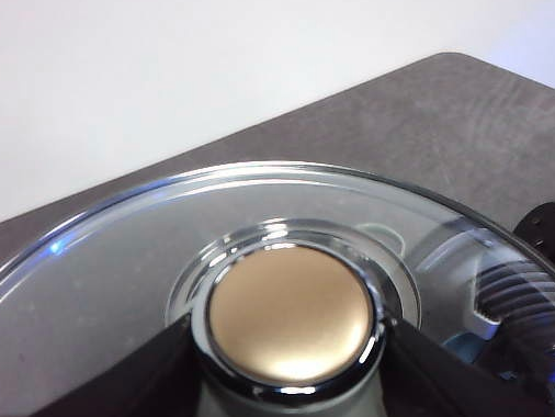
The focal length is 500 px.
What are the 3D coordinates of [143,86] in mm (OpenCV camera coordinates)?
(-221, -201, 834)

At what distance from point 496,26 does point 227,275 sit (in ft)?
4.419

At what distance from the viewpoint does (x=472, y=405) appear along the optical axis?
8.0 cm

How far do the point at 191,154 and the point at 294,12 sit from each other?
318 millimetres

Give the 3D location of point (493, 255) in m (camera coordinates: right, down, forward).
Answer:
(0.077, 0.017, 0.177)

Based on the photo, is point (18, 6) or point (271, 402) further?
point (18, 6)

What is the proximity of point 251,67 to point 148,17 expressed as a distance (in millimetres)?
213

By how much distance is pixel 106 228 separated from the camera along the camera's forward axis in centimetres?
19.0

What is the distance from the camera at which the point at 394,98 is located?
1.026m

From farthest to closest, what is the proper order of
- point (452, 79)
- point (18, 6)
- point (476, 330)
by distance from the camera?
point (452, 79), point (18, 6), point (476, 330)

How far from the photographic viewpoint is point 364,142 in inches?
35.75

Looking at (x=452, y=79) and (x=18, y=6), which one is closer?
(x=18, y=6)

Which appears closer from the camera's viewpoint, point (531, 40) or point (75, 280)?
point (75, 280)

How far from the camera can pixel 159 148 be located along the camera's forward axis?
91.0cm

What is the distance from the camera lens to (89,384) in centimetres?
9.0

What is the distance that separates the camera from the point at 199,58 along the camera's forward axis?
860mm

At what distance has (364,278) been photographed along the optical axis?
111 mm

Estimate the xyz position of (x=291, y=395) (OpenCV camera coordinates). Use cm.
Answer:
(0.3, 3.4, 9.0)

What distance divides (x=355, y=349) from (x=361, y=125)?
88.8 cm

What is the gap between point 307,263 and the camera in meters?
0.114

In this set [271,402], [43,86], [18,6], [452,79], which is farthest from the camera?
[452,79]

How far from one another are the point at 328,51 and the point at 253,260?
0.949 metres

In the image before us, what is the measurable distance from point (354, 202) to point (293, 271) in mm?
92
